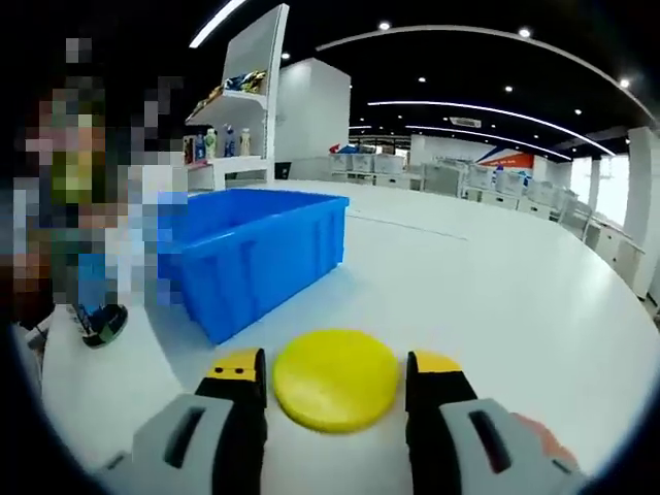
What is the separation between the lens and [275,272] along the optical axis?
5.77 inches

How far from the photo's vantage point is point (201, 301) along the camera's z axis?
10.0 centimetres

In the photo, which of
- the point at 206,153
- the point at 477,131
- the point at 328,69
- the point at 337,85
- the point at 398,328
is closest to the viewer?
the point at 398,328

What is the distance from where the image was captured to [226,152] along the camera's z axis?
1190mm

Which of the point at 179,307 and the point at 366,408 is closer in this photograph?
the point at 366,408

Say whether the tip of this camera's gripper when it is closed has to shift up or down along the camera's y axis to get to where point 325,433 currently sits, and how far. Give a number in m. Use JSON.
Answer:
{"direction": "down", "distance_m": 0.031}

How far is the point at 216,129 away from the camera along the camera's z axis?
1.200m

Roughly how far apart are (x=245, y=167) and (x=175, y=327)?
108.3cm

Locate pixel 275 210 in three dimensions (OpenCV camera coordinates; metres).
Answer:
(-0.083, -0.047, 0.266)

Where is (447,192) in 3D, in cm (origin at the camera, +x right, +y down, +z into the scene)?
(106.9, -56.4, 196.7)

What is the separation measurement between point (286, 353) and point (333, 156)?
2.787m

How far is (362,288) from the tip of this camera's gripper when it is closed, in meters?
0.072

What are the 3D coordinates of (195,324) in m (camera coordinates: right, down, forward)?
(-0.114, 0.060, 0.135)

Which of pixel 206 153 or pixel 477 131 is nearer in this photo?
pixel 206 153

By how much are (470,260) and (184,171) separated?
4.972ft

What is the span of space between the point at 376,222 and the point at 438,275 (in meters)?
0.209

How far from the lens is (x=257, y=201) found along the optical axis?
0.283 meters

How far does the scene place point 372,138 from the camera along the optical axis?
5470 millimetres

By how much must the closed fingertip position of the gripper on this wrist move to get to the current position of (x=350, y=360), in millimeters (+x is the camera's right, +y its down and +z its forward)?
(-7, 2, -28)

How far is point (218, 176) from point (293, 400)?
1.077 m

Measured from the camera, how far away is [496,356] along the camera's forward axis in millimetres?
107

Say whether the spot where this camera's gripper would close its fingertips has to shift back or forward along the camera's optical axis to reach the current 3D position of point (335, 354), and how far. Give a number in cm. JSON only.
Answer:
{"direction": "back", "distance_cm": 2.4}

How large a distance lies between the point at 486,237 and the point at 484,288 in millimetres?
206

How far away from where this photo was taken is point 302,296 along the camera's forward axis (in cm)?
18.2

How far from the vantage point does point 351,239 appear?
315 millimetres

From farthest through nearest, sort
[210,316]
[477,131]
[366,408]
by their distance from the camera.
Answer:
[477,131], [210,316], [366,408]
